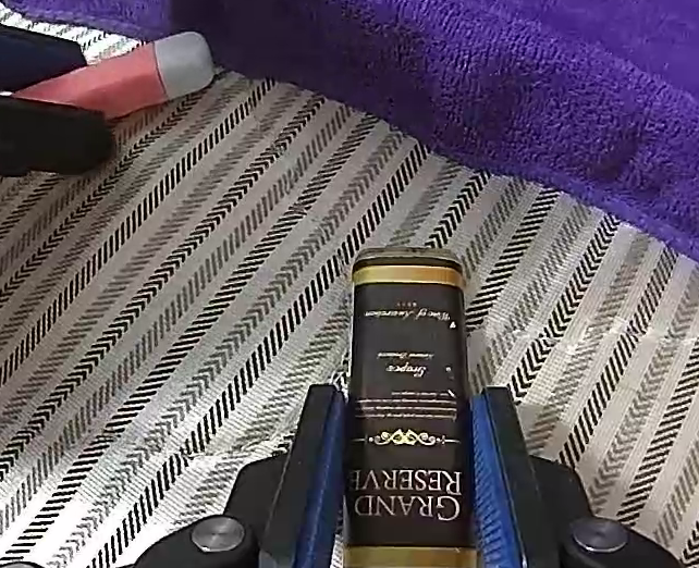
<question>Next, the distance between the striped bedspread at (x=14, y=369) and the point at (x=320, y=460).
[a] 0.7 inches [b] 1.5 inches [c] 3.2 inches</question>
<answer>c</answer>
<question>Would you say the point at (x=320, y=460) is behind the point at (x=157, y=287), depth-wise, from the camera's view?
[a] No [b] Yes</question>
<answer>a</answer>
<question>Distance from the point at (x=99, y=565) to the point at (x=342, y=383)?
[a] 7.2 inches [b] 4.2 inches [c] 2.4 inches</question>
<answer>c</answer>
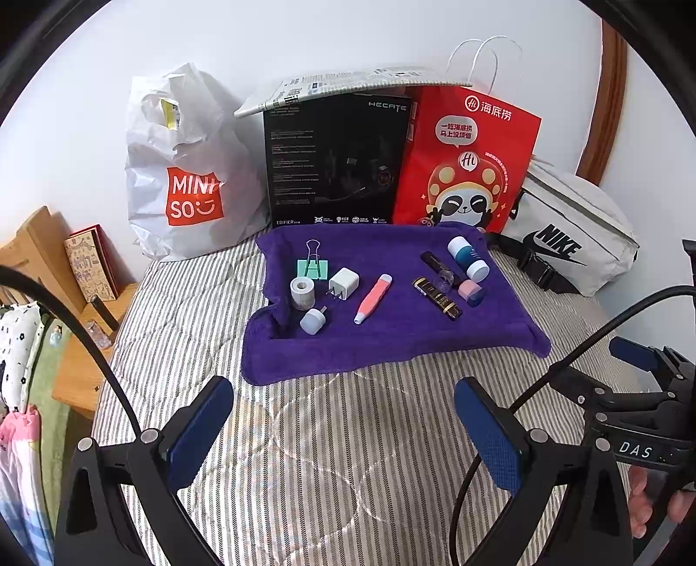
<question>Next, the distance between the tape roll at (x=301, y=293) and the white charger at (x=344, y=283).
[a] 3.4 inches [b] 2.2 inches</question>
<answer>b</answer>
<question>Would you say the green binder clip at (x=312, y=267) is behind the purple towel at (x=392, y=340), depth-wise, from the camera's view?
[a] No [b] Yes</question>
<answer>b</answer>
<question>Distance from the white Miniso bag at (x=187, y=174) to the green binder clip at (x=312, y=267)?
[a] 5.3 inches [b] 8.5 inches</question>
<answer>b</answer>
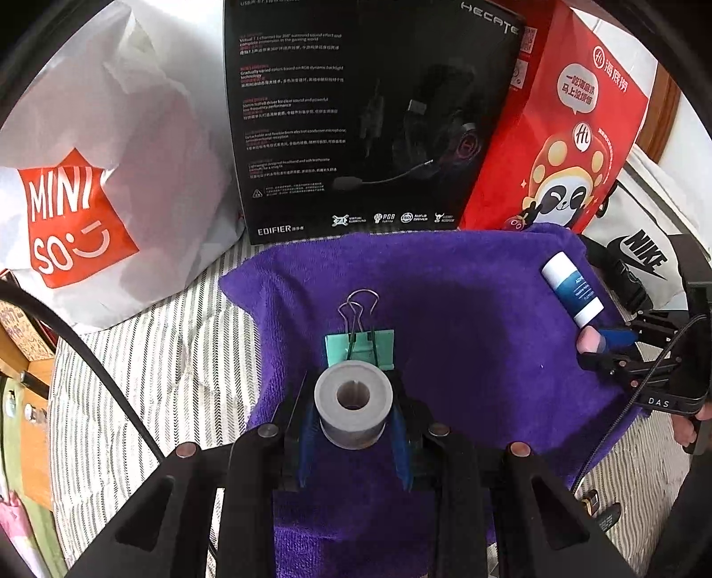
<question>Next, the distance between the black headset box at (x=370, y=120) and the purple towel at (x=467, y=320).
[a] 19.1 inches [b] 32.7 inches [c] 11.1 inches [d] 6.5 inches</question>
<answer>d</answer>
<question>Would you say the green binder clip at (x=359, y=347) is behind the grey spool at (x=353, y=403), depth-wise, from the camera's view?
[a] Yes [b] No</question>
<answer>a</answer>
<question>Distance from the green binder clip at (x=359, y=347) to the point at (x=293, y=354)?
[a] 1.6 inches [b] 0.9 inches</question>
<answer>a</answer>
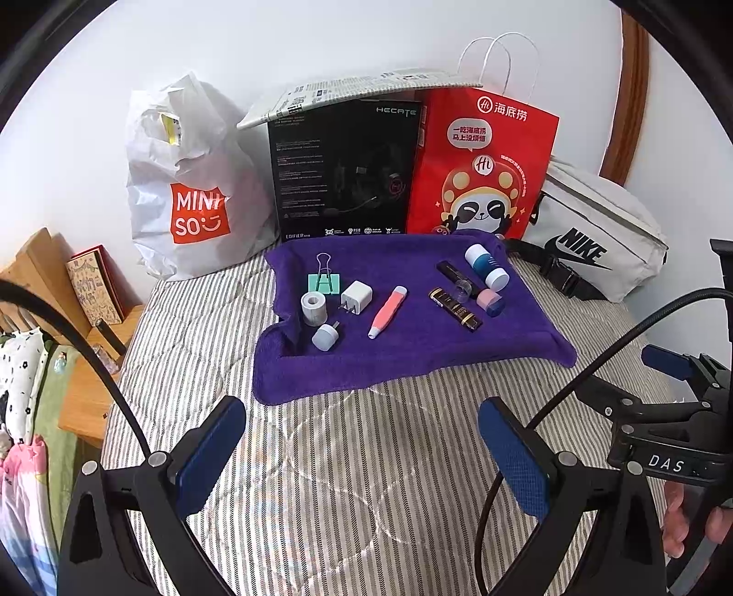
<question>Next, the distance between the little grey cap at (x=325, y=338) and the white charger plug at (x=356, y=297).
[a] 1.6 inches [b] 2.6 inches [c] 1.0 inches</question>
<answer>b</answer>
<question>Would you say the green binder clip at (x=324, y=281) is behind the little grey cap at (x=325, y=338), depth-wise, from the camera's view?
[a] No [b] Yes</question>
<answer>b</answer>
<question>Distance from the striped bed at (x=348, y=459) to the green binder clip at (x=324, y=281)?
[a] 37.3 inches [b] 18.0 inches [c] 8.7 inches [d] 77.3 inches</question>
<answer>c</answer>
